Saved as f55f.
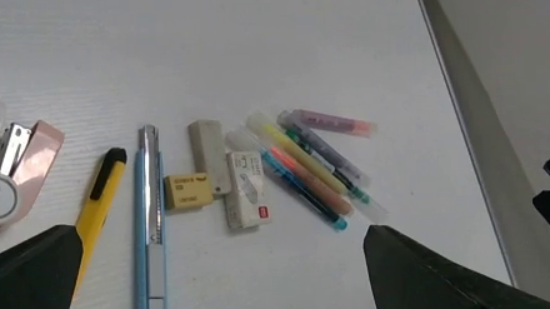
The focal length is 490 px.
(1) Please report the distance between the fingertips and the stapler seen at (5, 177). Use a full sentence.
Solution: Distance from the claw tips to the stapler seen at (5, 177) is estimated at 14.3 centimeters.
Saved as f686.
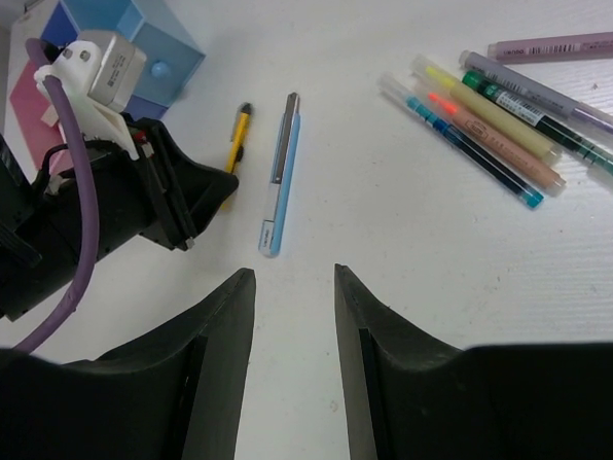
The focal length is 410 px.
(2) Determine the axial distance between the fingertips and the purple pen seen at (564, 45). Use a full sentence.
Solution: Along where the gripper points, the separation between its tips and the purple pen seen at (564, 45) is 15.6 centimeters.
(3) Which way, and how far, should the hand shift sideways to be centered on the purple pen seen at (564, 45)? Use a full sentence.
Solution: Taken left-right from the claw, the purple pen seen at (564, 45) is located 16.1 centimeters right.
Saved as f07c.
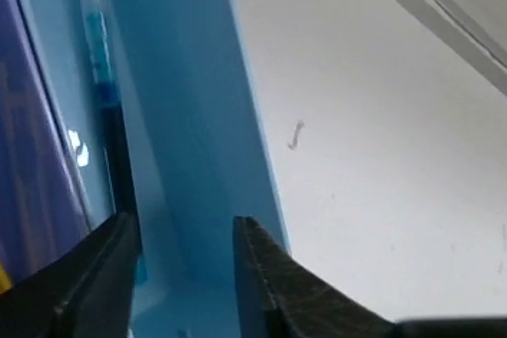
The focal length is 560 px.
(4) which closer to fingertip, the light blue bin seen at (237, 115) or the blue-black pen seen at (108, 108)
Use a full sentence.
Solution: Of the light blue bin seen at (237, 115) and the blue-black pen seen at (108, 108), the manipulator's fingertips sit nearer to the light blue bin.
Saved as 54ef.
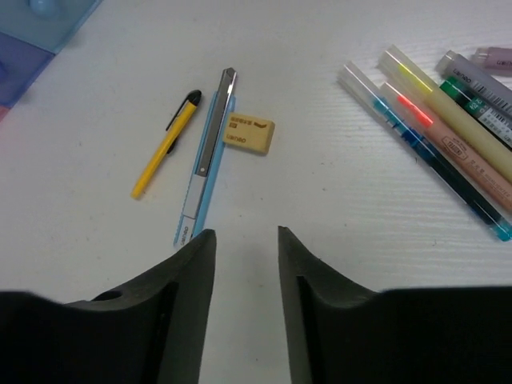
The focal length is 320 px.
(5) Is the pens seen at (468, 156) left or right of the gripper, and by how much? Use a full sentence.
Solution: Lining my fingers up with the pens seen at (468, 156) takes a sideways move of 12.6 centimeters right.
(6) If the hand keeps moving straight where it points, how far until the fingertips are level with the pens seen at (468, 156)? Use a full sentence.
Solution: The approach depth from the fingertips to the pens seen at (468, 156) is about 5.0 centimeters.
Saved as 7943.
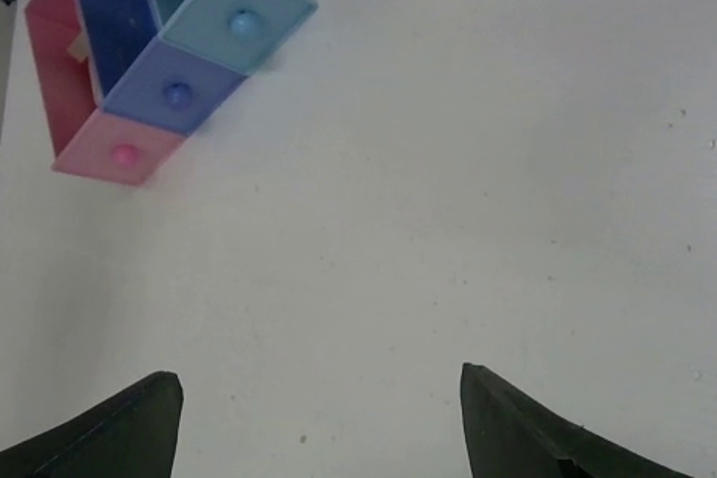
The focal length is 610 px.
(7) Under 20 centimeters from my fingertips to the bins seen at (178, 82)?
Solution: No.
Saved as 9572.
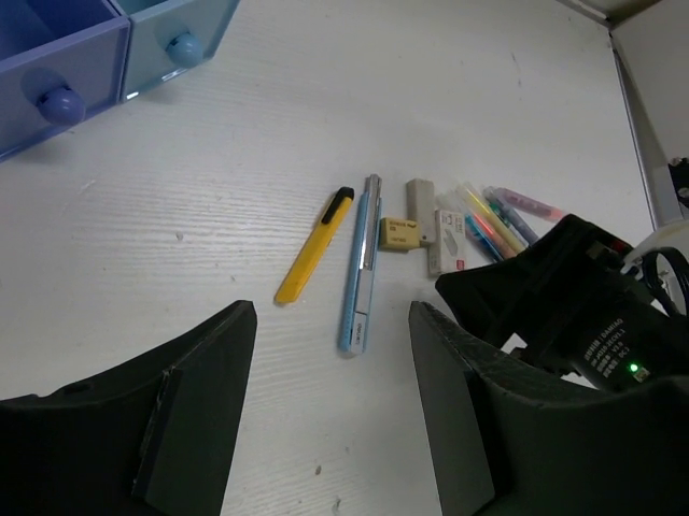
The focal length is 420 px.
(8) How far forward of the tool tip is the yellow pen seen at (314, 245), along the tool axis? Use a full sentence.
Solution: Along the tool axis, the yellow pen seen at (314, 245) sits beyond the tool tip by 11.2 centimeters.
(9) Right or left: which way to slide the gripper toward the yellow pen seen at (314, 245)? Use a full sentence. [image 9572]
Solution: For alignment with the yellow pen seen at (314, 245), the direction of travel is left.
